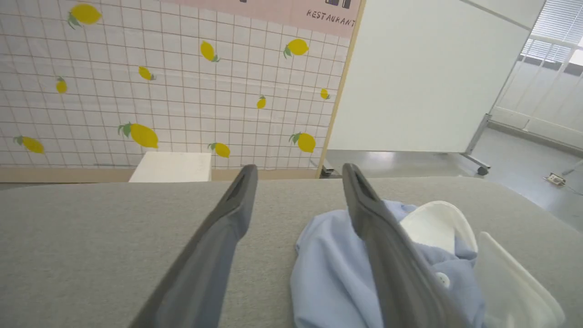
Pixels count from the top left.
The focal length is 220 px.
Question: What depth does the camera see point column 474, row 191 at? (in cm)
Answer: About 49.3 centimetres.

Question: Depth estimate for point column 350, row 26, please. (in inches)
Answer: About 29.7 inches.

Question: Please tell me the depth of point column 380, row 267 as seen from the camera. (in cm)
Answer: About 7.0 centimetres.

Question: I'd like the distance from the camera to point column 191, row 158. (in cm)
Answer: About 80.8 centimetres.

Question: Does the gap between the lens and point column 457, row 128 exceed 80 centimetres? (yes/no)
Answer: Yes.

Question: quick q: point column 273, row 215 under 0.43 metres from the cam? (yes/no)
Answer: Yes.

